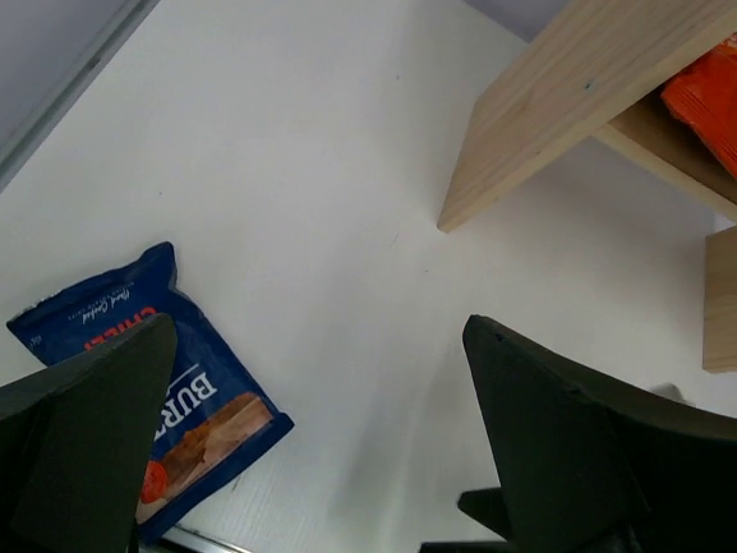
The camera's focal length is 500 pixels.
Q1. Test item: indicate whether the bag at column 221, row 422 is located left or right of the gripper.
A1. left

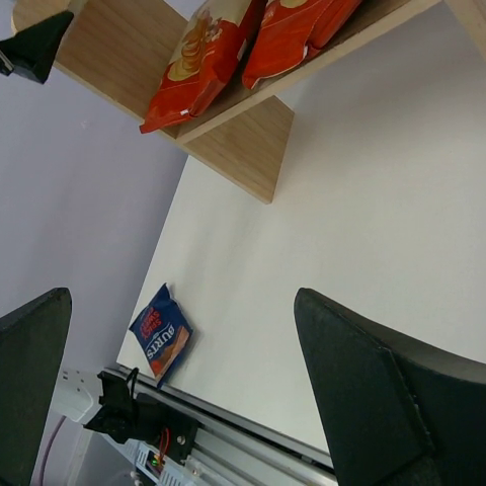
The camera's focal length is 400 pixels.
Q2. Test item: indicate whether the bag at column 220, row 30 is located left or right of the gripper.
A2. right

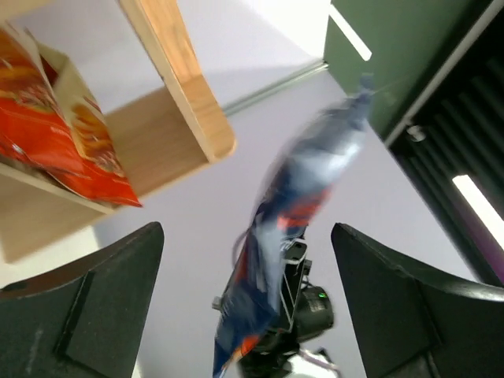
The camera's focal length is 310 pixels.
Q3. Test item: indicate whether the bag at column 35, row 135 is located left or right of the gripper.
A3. left

